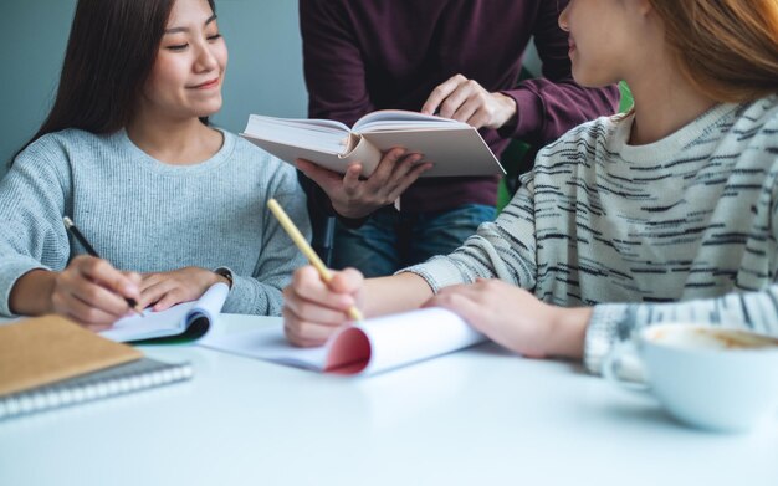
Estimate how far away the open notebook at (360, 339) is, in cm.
88.1
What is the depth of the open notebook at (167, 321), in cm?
104.5
